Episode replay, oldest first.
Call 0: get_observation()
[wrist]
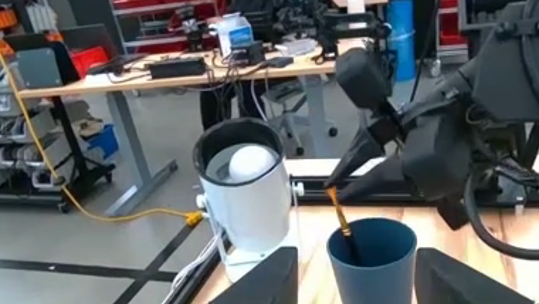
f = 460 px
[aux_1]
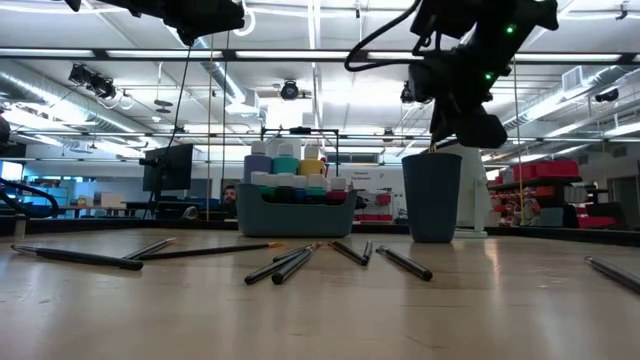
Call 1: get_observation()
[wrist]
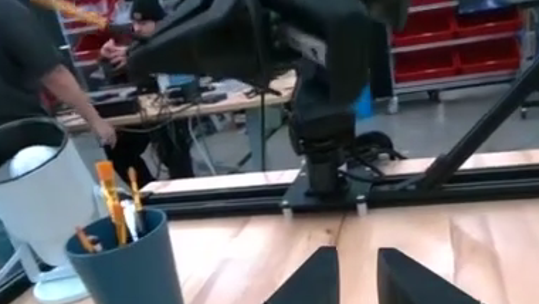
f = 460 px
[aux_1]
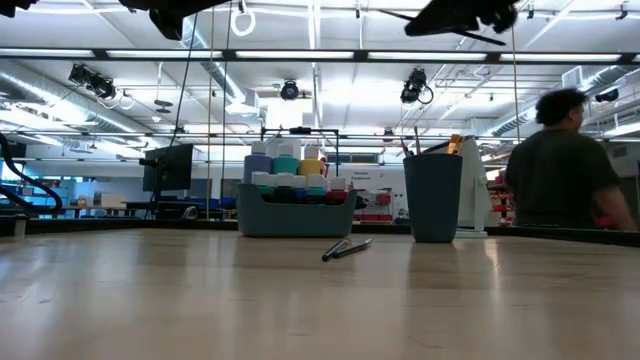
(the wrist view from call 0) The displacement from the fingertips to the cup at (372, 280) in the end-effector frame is 0.039 m right, 0.162 m down and 0.267 m forward.
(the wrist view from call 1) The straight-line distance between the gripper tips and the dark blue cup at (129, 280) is 0.314 m.
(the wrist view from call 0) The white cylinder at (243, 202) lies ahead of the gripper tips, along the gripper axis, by 0.391 m.
